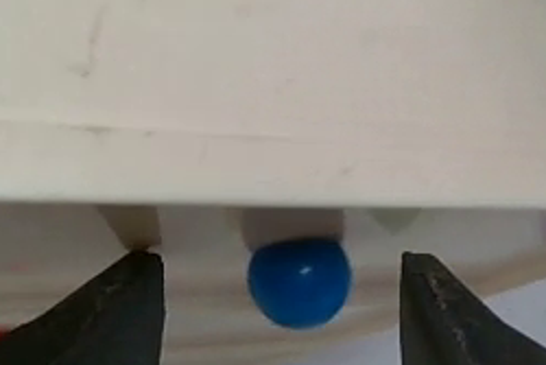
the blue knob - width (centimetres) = 2
